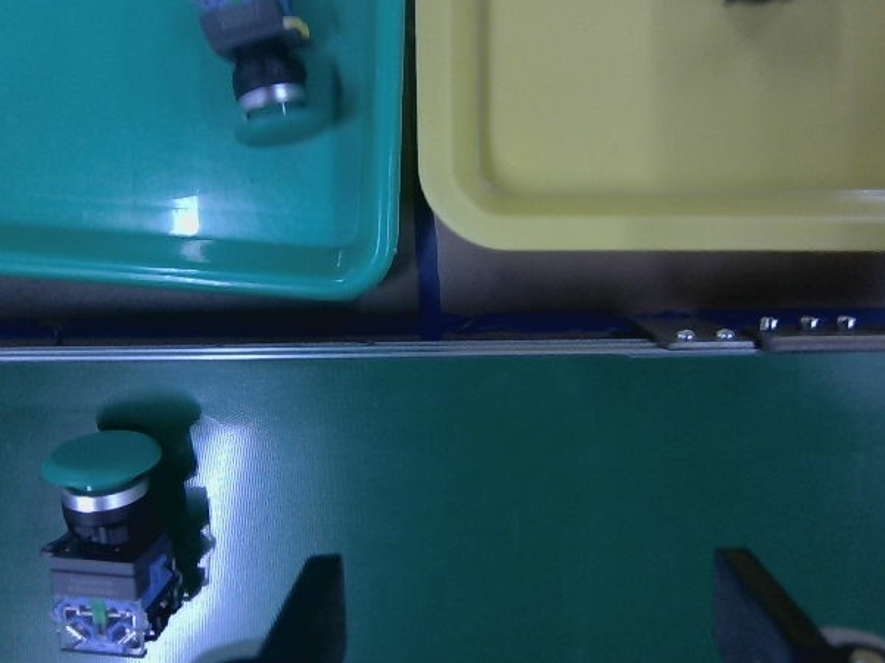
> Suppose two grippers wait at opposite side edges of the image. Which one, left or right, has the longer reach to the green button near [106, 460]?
Right
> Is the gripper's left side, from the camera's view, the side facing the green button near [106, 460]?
Yes
